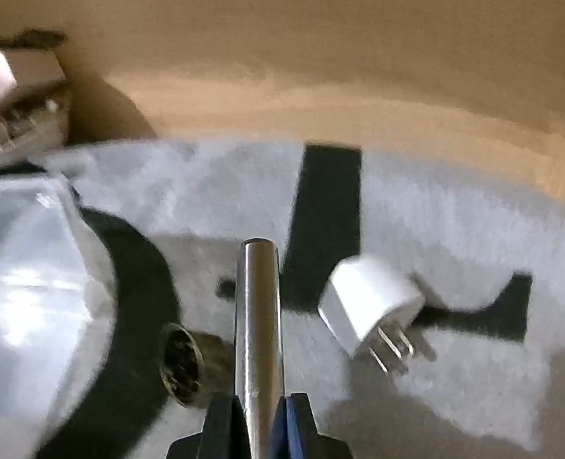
Prompt: What's the range from the camera to point (447, 376)?
A: 7 inches
B: 12 inches
Response: A

Prompt: Along the viewing direction, how far away is point (341, 363)?
A: 7 inches
B: 5 inches
Response: A

Prompt: Which one is more in the foreground, point (67, 205) or point (208, 36)?
A: point (67, 205)
B: point (208, 36)
Response: A

